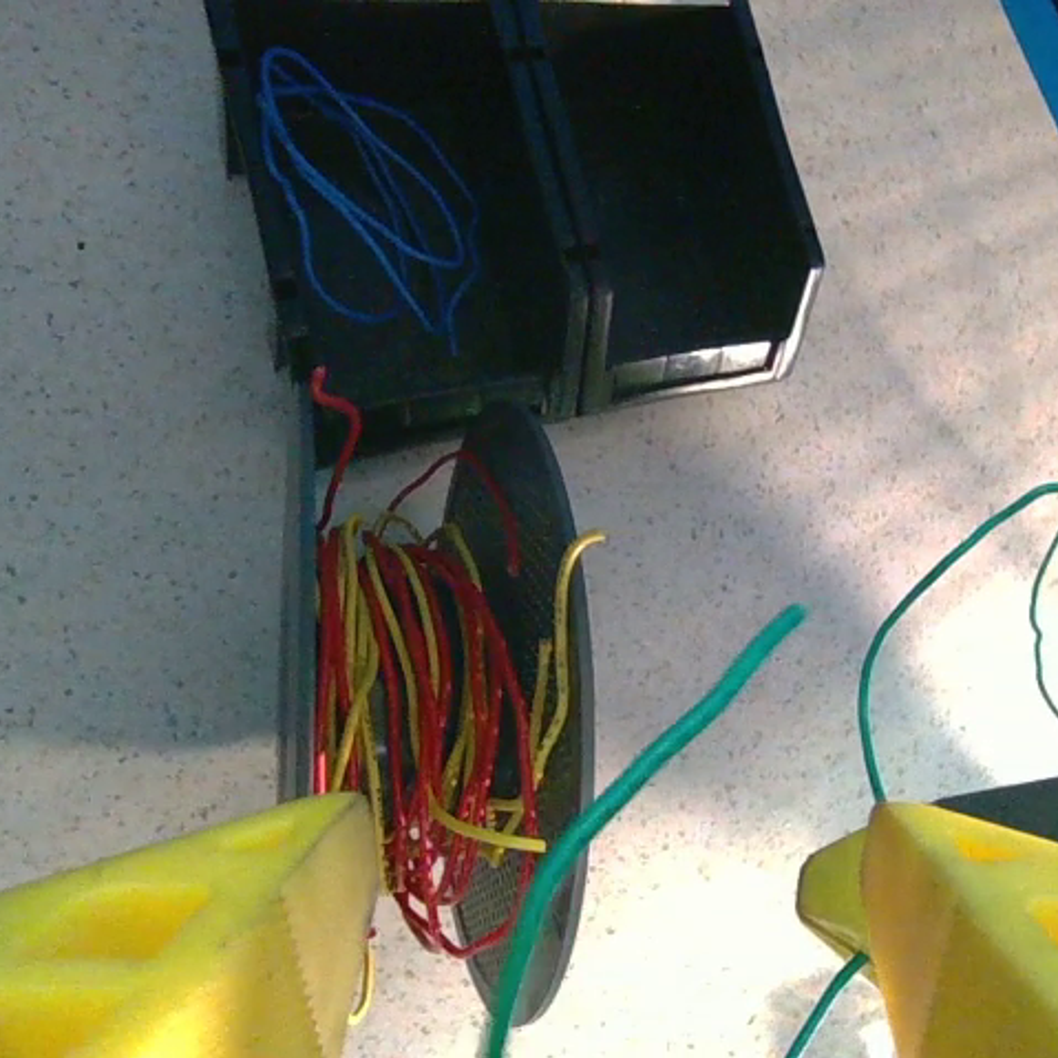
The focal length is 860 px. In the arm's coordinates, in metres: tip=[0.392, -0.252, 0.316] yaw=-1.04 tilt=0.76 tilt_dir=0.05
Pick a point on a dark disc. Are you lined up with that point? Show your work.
Dark disc: at (509, 442)
Spot straight below the gripper: (393, 750)
Gap right in the image ≈ 0.031 m
Gap up in the image ≈ 0.090 m
Image right, in the arm's axes = (cos(yaw), sin(yaw)) = (cos(-1.04), sin(-1.04)) = (0.506, -0.862)
Image up, in the arm's axes = (-sin(yaw), cos(yaw)) = (0.862, 0.506)
Move = gap right × image right + gap up × image up = 0.031 × (0.506, -0.862) + 0.090 × (0.862, 0.506) = (0.093, 0.019) m
New position = tip + move = (0.392, -0.252) + (0.093, 0.019) = (0.485, -0.233) m
Distance to move = √(0.093² + 0.019²) = 0.095 m
Lined up (within 0.02 m)? 0.095 ≥ 0.02, so no
